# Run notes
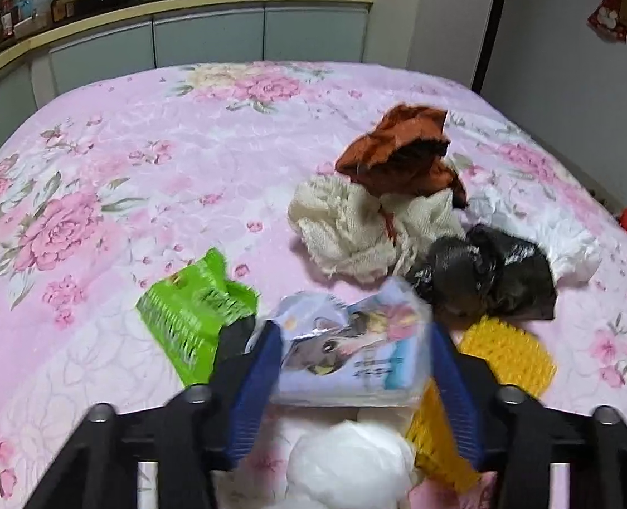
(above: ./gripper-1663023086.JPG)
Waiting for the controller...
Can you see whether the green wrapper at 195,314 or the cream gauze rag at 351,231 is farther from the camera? The cream gauze rag, I'd say.
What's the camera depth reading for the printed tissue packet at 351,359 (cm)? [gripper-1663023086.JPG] The camera is 11.6 cm from the printed tissue packet at 351,359.
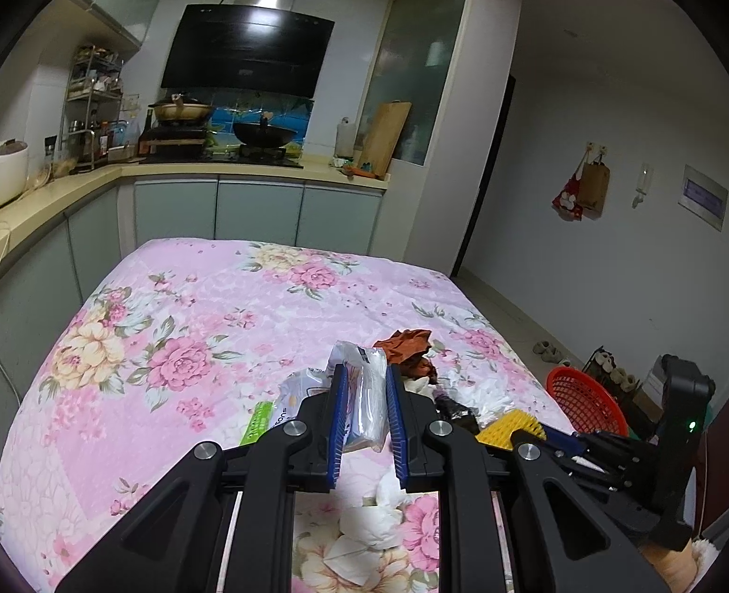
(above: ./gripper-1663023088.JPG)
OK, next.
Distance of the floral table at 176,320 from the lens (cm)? 30.0 cm or so.
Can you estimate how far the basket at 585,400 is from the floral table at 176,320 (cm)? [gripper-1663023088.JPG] It comes to 71.1 cm.
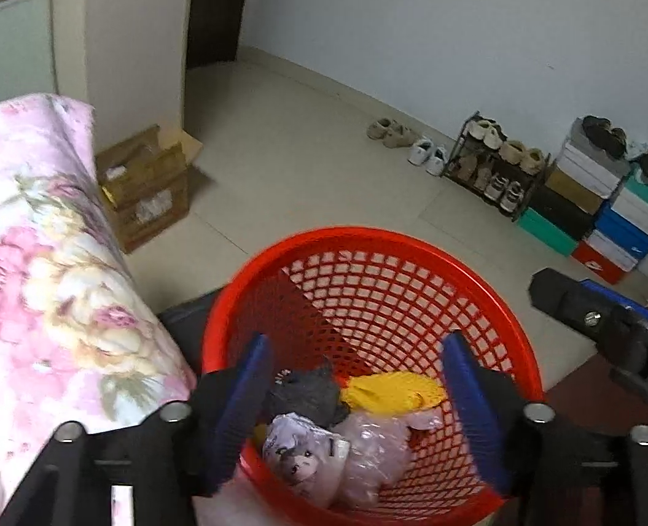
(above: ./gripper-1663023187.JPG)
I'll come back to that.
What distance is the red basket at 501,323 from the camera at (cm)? Approximately 24.5 cm.
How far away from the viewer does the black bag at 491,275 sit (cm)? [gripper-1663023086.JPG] Roughly 13.6 cm.
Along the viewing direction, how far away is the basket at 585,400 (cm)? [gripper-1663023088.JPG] Roughly 43.0 cm from the viewpoint.
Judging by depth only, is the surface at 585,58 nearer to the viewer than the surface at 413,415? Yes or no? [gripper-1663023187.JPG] No.
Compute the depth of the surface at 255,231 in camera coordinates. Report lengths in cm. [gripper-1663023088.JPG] The depth is 114.6 cm.
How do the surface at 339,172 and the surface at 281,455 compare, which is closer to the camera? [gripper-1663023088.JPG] The surface at 281,455 sits closer.
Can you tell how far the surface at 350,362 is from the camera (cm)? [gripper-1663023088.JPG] 12.2 cm or so.
